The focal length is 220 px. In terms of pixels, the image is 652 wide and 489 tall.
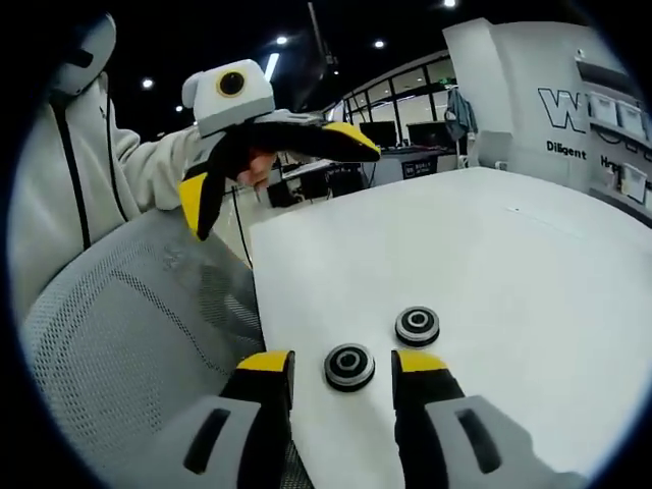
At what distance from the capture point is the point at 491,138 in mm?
1665

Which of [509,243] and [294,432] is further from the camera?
[509,243]

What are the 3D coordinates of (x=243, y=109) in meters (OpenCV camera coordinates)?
(-0.084, -0.127, 0.151)

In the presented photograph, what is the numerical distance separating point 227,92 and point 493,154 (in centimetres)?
254.3

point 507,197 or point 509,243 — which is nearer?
point 509,243

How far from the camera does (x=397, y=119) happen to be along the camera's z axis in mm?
3665

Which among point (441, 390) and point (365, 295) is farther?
point (365, 295)

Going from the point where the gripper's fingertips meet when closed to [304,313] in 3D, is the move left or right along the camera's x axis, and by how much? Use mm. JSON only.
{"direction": "left", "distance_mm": 44}

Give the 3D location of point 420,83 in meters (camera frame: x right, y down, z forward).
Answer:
(1.500, -3.020, 2.803)

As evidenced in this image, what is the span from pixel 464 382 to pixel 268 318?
22.9 cm

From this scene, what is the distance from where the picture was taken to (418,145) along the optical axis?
102.69 inches

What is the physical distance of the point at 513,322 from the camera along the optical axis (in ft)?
0.528

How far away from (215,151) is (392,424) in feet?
0.823

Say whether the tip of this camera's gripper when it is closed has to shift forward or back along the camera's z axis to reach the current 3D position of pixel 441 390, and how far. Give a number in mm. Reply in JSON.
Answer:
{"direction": "back", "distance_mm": 62}

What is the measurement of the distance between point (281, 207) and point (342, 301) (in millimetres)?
3861

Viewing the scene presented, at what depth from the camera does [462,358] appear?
0.152 meters

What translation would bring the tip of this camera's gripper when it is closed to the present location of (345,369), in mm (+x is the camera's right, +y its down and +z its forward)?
(3, 34, 28)

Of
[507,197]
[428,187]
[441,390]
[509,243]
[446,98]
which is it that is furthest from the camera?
[446,98]

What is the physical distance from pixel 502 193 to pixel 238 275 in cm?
74.5

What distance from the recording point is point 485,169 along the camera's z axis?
34.45 inches

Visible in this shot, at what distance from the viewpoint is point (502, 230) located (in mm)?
326

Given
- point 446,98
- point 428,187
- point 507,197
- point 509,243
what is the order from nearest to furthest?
point 509,243 → point 507,197 → point 428,187 → point 446,98

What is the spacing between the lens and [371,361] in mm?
159

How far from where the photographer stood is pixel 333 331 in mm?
218

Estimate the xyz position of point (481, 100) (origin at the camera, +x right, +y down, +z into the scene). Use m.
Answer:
(1.627, -1.692, 1.568)

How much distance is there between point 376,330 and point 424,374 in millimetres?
134

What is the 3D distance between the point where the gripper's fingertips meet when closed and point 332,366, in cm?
5.0
